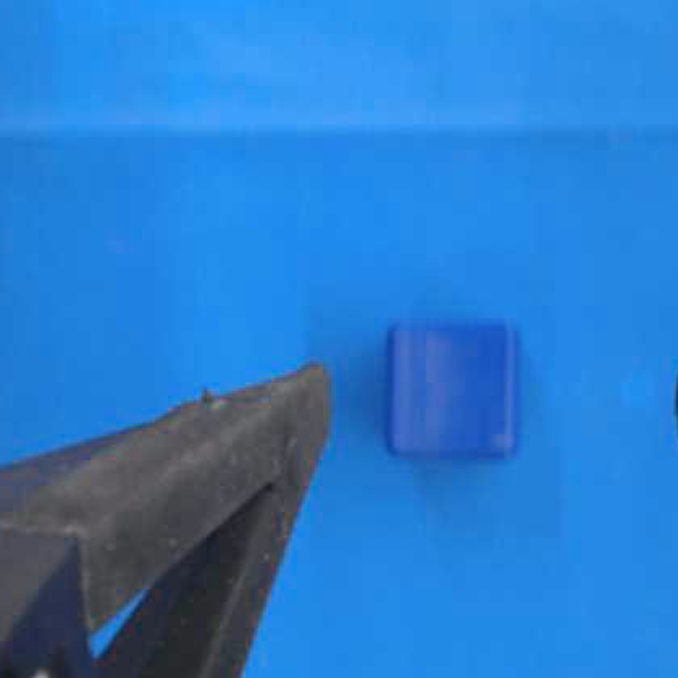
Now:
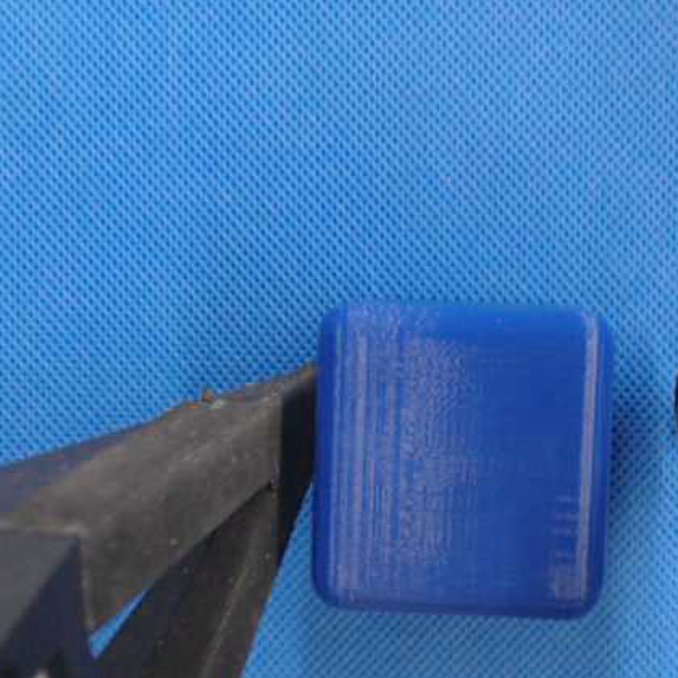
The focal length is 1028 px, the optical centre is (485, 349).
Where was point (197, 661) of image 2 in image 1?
on the gripper
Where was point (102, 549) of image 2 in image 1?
on the gripper
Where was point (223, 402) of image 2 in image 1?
on the gripper
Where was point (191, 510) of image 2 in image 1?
on the gripper
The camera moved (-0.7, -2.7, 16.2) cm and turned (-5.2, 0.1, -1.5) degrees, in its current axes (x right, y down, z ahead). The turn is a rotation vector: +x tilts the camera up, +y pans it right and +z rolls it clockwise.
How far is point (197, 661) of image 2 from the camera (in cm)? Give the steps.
In image 1: it moves with the camera, so can't triangulate
Depth ≈ 12.5 cm
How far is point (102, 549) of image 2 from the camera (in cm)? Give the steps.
In image 1: it moves with the camera, so can't triangulate
Depth ≈ 9.4 cm
